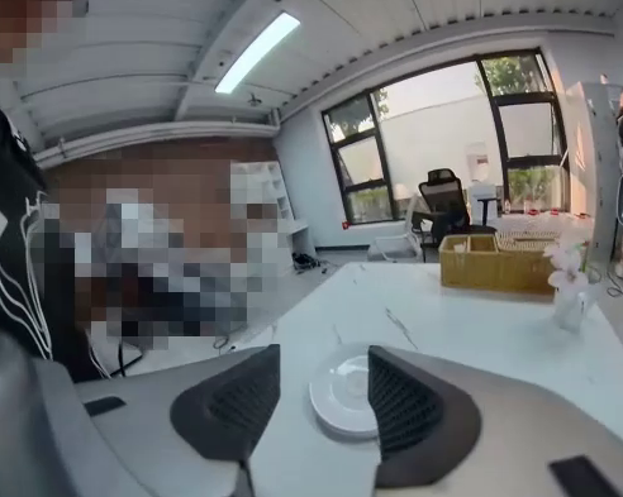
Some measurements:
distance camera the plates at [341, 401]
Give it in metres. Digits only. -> 0.217
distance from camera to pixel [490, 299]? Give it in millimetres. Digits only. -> 296
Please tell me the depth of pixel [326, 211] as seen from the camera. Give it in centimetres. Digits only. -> 362.8
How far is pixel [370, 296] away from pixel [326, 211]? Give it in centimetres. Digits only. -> 327.2
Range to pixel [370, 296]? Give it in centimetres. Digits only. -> 46.7
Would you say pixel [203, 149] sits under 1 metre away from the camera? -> no
